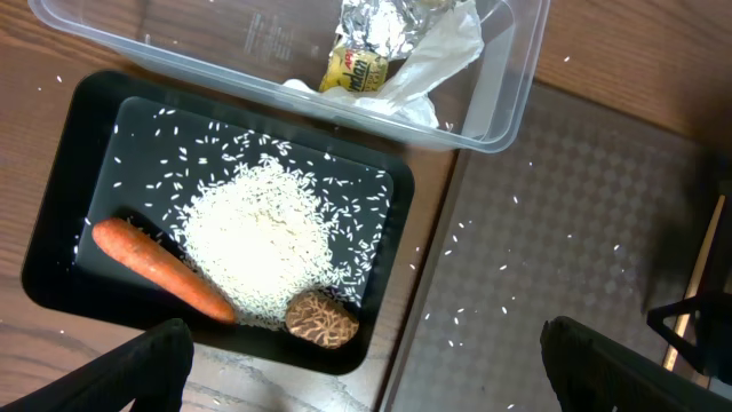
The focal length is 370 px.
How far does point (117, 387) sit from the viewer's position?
0.07 metres

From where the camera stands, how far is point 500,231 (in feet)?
1.17

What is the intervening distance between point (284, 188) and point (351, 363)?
0.16 meters

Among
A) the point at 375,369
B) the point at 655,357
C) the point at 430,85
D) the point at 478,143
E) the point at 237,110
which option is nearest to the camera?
the point at 478,143

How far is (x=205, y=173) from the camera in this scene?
1.071 feet

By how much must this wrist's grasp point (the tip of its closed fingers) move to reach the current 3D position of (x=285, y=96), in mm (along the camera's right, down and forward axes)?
(-59, -113, 174)

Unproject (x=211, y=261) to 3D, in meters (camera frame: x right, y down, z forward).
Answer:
(-0.140, 0.049, 0.328)

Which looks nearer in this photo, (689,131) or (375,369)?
(375,369)

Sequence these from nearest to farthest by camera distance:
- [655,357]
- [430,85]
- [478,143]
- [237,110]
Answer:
1. [478,143]
2. [430,85]
3. [237,110]
4. [655,357]

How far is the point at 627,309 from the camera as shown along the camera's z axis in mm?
372

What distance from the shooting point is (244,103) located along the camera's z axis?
33.0 cm

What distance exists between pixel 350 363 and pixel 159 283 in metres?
0.17

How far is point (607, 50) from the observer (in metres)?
0.37

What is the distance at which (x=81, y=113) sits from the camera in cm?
28.8

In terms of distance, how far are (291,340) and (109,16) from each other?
0.32m

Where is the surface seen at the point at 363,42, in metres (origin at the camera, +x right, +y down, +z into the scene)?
(-0.005, -0.137, 0.310)

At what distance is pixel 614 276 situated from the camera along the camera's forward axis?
370 millimetres

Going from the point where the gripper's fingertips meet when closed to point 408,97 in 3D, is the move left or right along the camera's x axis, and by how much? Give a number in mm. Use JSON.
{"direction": "right", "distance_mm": 31}

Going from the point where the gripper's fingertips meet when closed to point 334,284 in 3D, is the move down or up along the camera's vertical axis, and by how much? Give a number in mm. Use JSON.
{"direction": "down", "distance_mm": 38}

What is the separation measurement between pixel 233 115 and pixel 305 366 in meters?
0.23

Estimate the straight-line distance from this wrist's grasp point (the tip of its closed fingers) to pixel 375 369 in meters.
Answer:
0.28

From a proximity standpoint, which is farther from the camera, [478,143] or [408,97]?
[408,97]

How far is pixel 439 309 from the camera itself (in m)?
0.35

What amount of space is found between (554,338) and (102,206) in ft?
1.18

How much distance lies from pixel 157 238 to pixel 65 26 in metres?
0.17

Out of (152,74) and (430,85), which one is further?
(152,74)

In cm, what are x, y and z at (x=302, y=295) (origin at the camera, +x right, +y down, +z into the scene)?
(-5.8, 7.9, 32.8)
